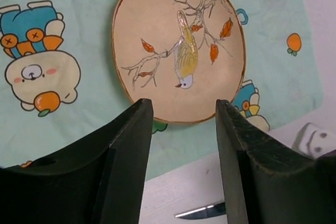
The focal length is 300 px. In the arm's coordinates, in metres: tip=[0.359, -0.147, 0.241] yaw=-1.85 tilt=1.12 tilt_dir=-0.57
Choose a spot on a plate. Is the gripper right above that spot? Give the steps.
Plate: at (177, 48)
Where the gripper would land: (87, 112)
Error right in the picture ~ 0.109 m
Error up in the picture ~ 0.084 m
Picture right, in the arm's axes = (cos(yaw), sin(yaw)) = (cos(-1.85), sin(-1.85)) = (-0.276, -0.961)
Picture up, in the arm's axes = (-sin(yaw), cos(yaw)) = (0.961, -0.276)
Move = error right * picture right + error up * picture up = 0.109 * (-0.276, -0.961) + 0.084 * (0.961, -0.276) = (0.051, -0.128) m
New position = tip + move = (0.359, -0.147) + (0.051, -0.128) = (0.410, -0.275) m
Distance to move = sqrt(0.051**2 + (-0.128)**2) = 0.138 m
Lined up (within 0.02 m)? 0.138 >= 0.02, so no
